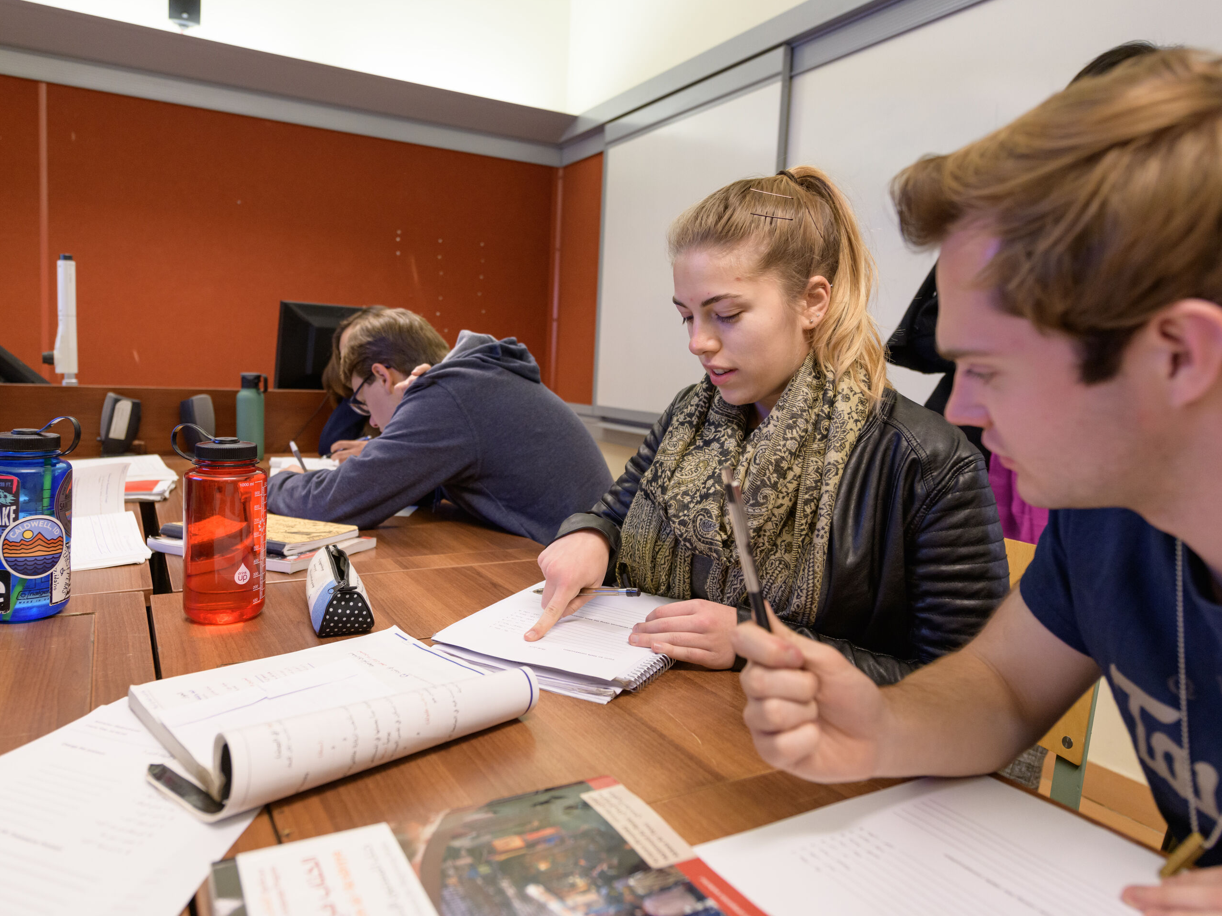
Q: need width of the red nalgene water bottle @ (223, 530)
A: 3.4 in
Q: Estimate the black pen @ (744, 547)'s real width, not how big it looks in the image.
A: 0.4 in
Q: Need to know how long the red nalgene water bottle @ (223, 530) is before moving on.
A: 7.7 in
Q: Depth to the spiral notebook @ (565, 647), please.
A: 37.4 in
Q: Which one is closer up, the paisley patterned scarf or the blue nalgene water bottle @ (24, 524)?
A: The blue nalgene water bottle
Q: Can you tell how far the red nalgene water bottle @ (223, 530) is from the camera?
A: 38.7 in
